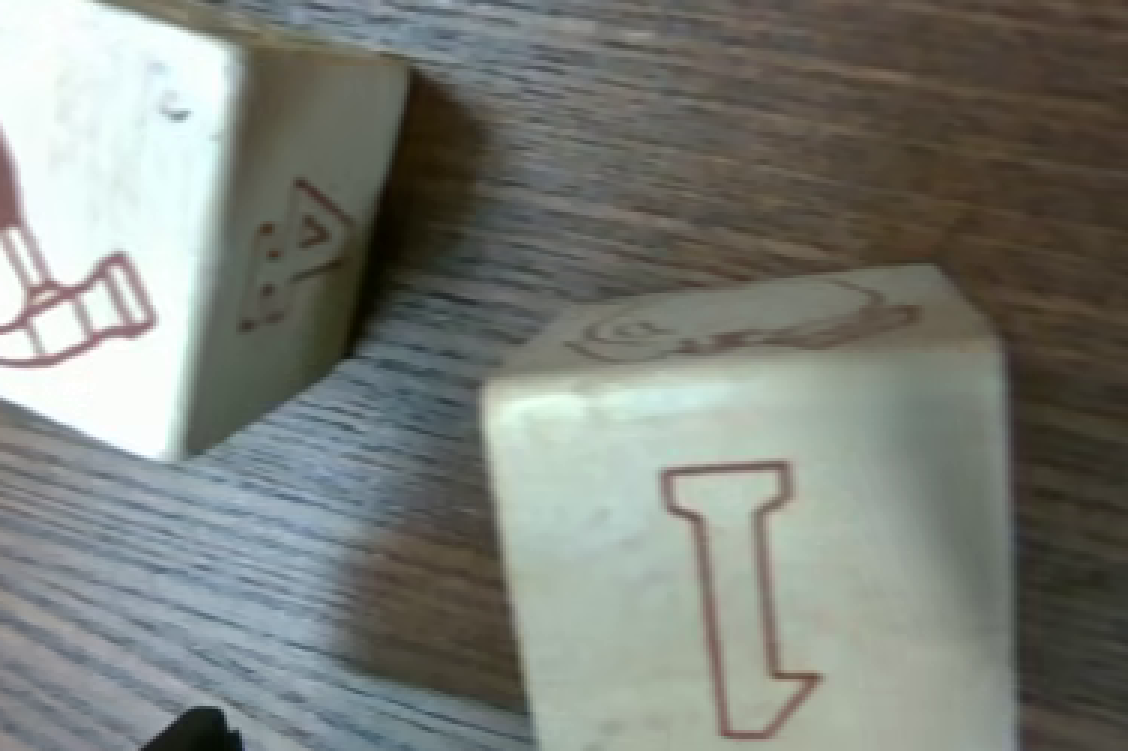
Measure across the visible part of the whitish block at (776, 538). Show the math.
Physical size ≈ 3.0 cm
Endpoints: (504, 548), (1010, 531)
Size in the image = √((1010 - 504)² + (548 - 531)²) = 506 px
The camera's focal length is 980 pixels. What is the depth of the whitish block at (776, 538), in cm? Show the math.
Depth = focal length × physical size / size in the image = 980 × 3.0 / 506 = 5.8 cm
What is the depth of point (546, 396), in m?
0.060
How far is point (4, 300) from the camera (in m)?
0.071
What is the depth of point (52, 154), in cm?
6.6
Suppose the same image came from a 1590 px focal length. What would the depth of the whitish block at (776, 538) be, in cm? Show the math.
Depth = focal length × physical size / size in the image = 1590 × 3.0 / 506 = 9.4 cm
